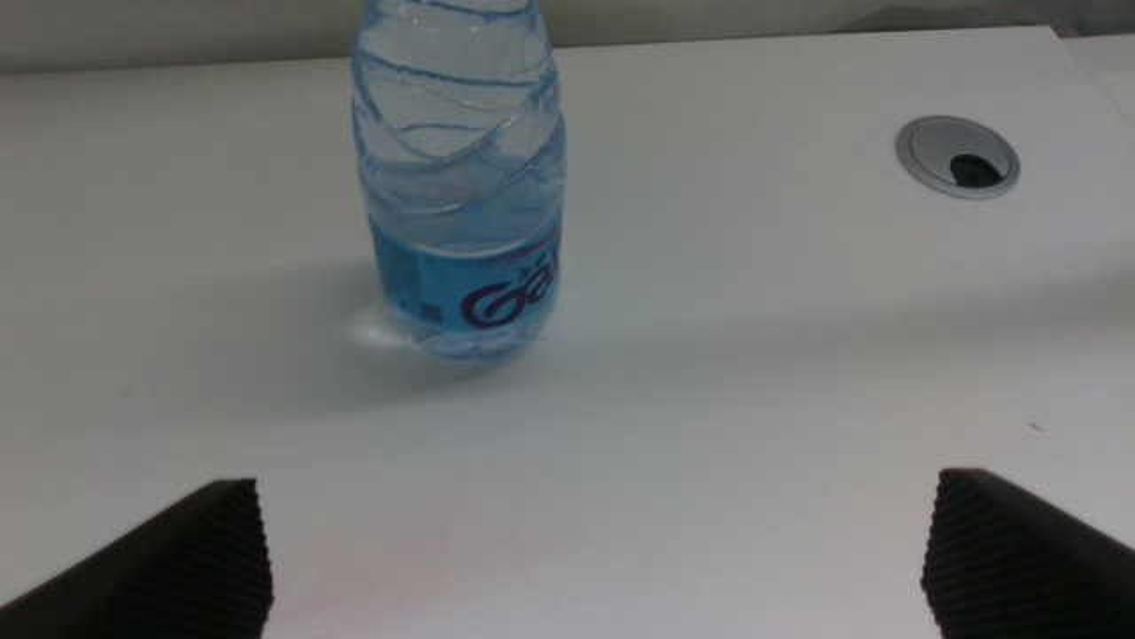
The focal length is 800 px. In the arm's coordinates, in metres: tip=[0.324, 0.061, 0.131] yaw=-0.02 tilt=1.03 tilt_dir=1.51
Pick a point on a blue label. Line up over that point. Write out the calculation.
Blue label: pixel (463, 293)
Going straight down, the gripper lands: below the image
Error right in the image ≈ -0.036 m
Error up in the image ≈ 0.122 m
Image right, in the arm's axes = (cos(yaw), sin(yaw)) = (cos(-0.02), sin(-0.02)) = (1.000, -0.020)
Image up, in the arm's axes = (-sin(yaw), cos(yaw)) = (0.020, 1.000)
Move = error right * image right + error up * image up = -0.036 * (1.000, -0.020) + 0.122 * (0.020, 1.000) = (-0.034, 0.123) m
Target = tip + move = (0.324, 0.061) + (-0.034, 0.123) = (0.290, 0.184) m
Distance to move = sqrt((-0.034)^2 + 0.123^2) = 0.128 m
Lined up before moving (within 0.02 m)? 0.128 >= 0.02, so no
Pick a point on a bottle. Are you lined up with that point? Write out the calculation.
Bottle: pixel (444, 201)
Going straight down, the gripper lands: below the image
Error right in the image ≈ -0.041 m
Error up in the image ≈ 0.126 m
Image right, in the arm's axes = (cos(yaw), sin(yaw)) = (cos(-0.02), sin(-0.02)) = (1.000, -0.020)
Image up, in the arm's axes = (-sin(yaw), cos(yaw)) = (0.020, 1.000)
Move = error right * image right + error up * image up = -0.041 * (1.000, -0.020) + 0.126 * (0.020, 1.000) = (-0.038, 0.127) m
Target = tip + move = (0.324, 0.061) + (-0.038, 0.127) = (0.286, 0.188) m
Distance to move = sqrt((-0.038)^2 + 0.127^2) = 0.133 m
Lined up (within 0.02 m)? 0.133 >= 0.02, so no
